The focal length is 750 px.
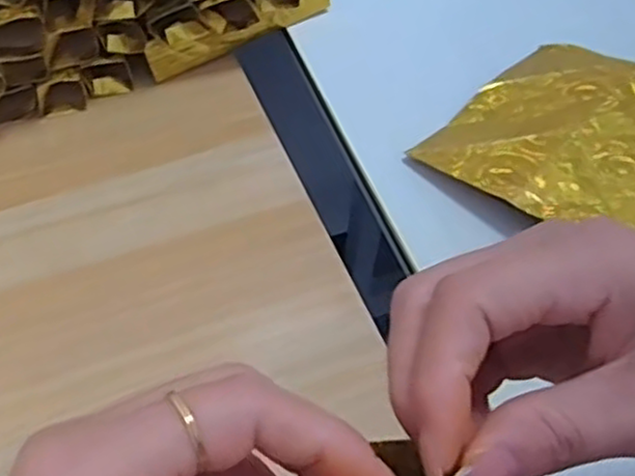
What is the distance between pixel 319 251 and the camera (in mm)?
401

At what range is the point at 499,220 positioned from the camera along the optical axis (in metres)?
0.40

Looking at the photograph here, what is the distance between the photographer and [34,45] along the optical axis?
40.1 cm

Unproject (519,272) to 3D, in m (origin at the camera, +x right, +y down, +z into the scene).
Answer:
(0.048, 0.007, 0.182)

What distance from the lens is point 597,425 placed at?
18.5 cm

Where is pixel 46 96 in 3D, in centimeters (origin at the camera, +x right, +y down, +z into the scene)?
(-16.5, -8.6, 44.0)

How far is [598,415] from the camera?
7.32 inches

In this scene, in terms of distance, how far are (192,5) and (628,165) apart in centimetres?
26.1

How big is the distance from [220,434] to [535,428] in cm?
7.5

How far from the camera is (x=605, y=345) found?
0.625 ft

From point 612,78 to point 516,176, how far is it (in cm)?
10.7

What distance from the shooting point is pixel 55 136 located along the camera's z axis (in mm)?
435

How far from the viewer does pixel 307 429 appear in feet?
0.55

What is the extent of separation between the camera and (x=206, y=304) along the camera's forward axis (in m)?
0.38

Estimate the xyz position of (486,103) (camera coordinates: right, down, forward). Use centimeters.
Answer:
(10.2, -8.4, 45.2)
